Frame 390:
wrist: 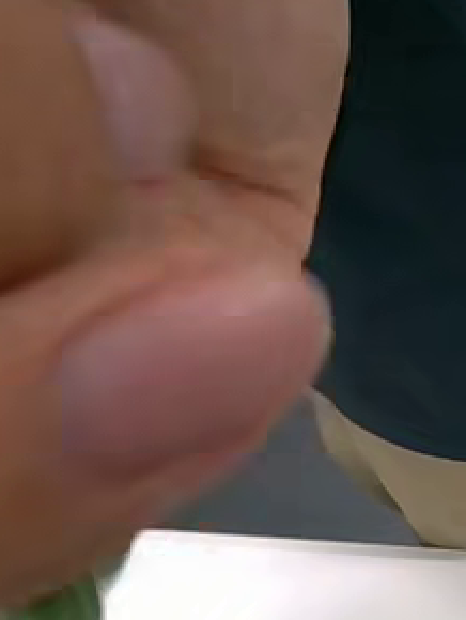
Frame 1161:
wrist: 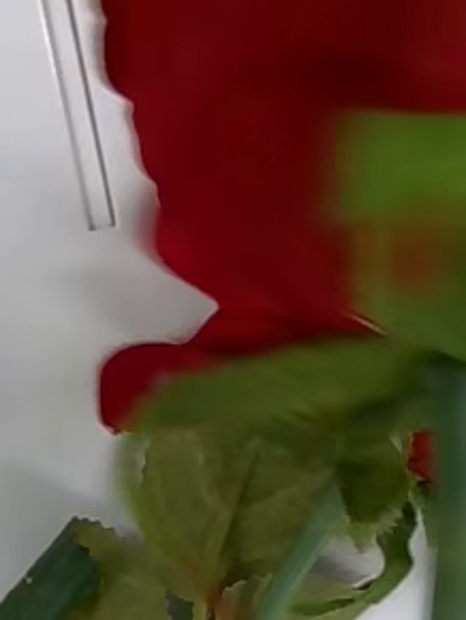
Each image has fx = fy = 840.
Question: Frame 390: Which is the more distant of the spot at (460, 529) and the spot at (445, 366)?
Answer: The spot at (460, 529).

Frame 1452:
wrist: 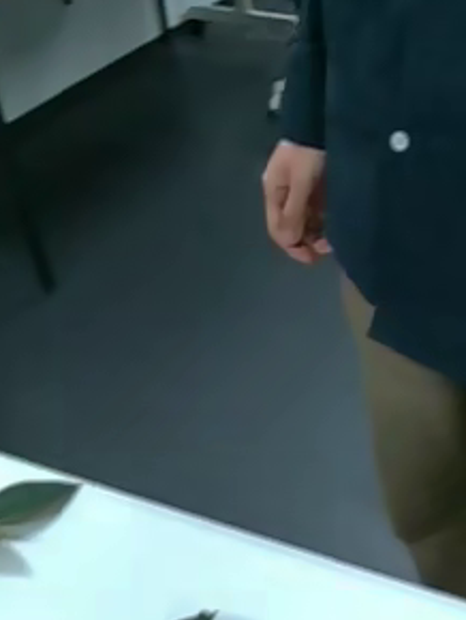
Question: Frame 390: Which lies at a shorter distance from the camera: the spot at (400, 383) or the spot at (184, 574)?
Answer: The spot at (400, 383).

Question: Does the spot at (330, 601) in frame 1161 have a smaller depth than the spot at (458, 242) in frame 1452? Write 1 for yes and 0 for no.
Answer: 1

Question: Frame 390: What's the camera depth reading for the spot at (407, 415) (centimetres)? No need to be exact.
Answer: 42 cm.

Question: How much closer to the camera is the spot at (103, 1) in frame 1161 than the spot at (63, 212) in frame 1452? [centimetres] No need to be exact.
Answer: 242 cm.

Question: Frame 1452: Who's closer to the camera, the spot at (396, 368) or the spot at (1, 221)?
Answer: The spot at (396, 368).

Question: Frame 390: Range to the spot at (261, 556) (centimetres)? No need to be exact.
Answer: 55 cm.

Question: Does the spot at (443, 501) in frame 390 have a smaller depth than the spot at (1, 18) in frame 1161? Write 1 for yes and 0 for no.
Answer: 0

